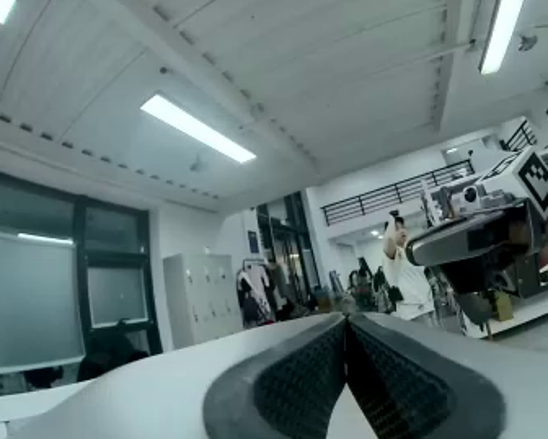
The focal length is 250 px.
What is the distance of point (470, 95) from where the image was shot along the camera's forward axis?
2239 mm

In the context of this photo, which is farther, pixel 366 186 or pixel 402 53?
pixel 366 186

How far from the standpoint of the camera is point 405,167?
14.696 feet

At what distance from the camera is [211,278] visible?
341.6cm

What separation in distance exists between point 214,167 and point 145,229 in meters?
1.329

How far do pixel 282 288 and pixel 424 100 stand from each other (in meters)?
4.067

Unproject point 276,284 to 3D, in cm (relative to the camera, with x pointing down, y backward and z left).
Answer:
(124.9, -476.9, -2.2)

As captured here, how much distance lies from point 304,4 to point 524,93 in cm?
350.3

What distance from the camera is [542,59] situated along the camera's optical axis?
1439 millimetres

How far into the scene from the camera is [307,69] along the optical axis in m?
1.911

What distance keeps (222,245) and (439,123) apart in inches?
154.57

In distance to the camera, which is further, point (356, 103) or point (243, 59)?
point (356, 103)

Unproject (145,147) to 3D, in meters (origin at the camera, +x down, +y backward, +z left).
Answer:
(-0.772, -2.729, 1.476)

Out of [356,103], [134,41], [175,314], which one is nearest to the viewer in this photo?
[134,41]

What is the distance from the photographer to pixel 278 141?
265.0 cm

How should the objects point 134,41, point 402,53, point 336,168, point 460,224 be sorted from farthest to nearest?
1. point 336,168
2. point 402,53
3. point 134,41
4. point 460,224

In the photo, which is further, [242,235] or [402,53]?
[242,235]

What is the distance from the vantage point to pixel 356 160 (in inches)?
133.74

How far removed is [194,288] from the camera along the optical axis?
10.248 ft

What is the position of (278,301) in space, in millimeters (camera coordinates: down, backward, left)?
(1536, -4655, -41)

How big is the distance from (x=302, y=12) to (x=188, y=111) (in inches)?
43.03

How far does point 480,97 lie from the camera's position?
2.246 meters

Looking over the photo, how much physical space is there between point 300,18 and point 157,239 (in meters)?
3.114
